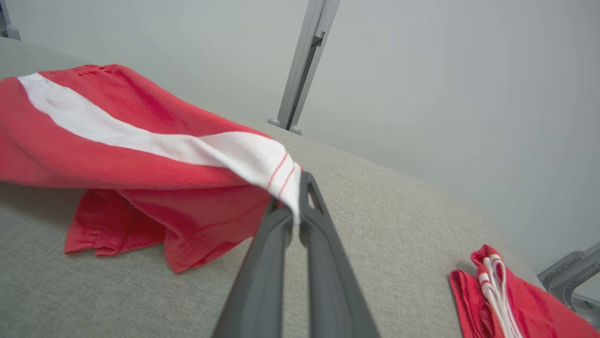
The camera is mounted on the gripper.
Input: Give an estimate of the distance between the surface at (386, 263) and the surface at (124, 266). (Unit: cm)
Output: ~21.8 cm
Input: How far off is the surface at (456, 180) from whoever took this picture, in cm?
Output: ~67.7 cm
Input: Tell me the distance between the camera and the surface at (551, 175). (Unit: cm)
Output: ~61.4 cm
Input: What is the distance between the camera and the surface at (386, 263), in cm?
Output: ~22.4 cm
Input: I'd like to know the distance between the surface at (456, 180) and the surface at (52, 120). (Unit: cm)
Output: ~83.2 cm
